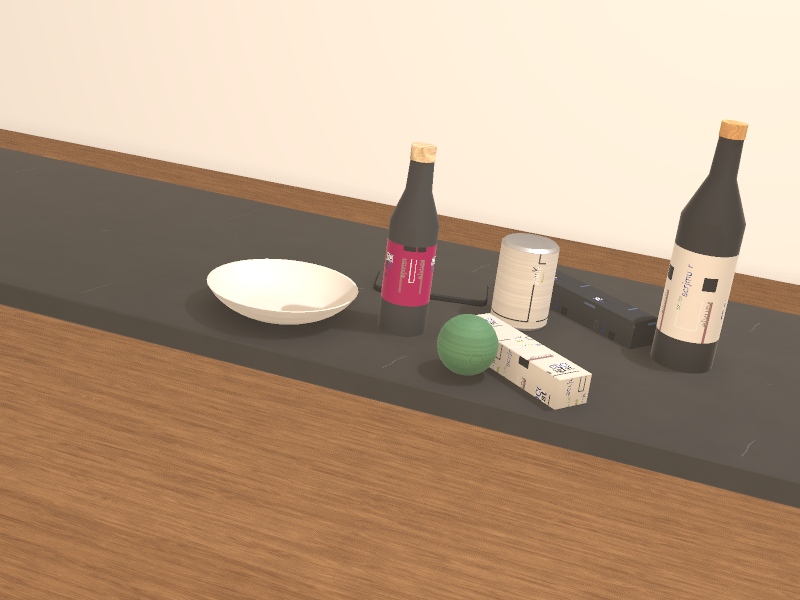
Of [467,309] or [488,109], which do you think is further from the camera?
[488,109]

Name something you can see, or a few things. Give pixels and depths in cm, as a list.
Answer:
- can [525, 280]: 134.1 cm
- box [538, 368]: 117.3 cm

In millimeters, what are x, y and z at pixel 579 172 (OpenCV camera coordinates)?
(806, -573, 4802)

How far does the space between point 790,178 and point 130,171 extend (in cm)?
301.5

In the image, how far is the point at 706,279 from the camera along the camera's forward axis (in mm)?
1258

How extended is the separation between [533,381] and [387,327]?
212mm

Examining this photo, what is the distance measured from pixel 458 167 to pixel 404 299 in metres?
3.734

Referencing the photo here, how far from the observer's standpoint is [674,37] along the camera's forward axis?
14.797ft

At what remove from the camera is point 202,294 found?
4.453 feet

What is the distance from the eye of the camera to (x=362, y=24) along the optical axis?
4886mm

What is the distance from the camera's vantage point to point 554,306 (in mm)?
1451

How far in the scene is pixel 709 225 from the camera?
123.8 cm

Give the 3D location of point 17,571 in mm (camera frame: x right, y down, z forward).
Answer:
(-782, 555, 2185)

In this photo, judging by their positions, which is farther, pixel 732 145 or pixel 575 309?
pixel 575 309

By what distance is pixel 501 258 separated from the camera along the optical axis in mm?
1359

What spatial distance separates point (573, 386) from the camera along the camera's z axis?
45.75 inches

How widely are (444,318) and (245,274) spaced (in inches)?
10.36

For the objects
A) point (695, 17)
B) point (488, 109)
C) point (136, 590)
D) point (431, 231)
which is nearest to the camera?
point (431, 231)
